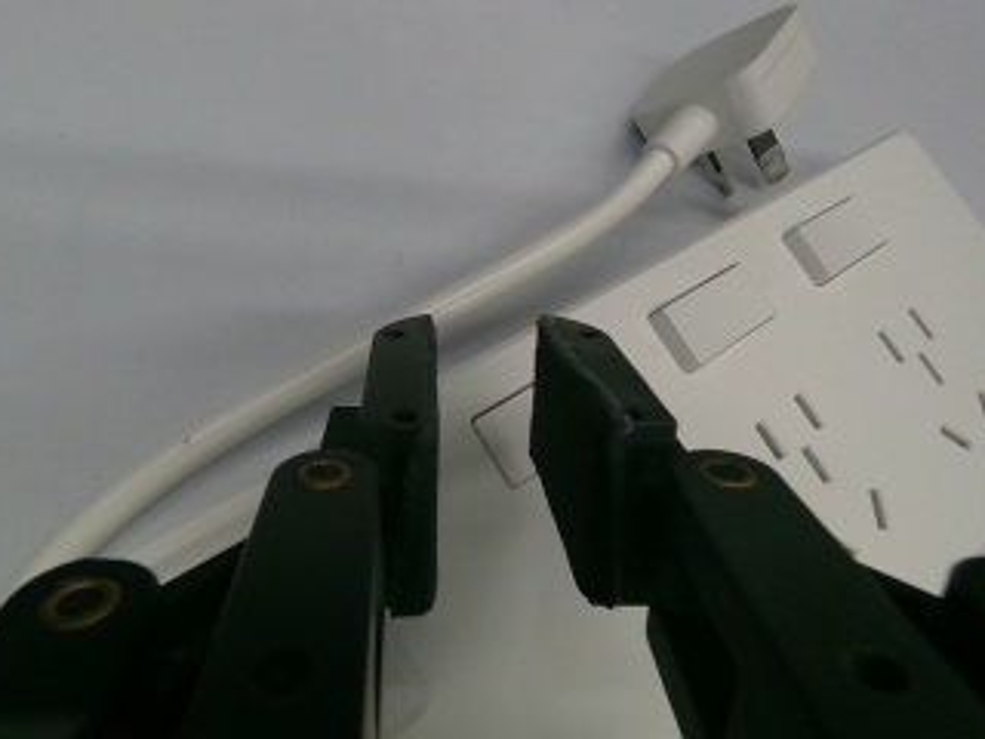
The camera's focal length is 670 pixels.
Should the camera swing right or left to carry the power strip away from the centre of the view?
left
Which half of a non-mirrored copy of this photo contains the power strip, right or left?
right
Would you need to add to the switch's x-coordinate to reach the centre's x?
no
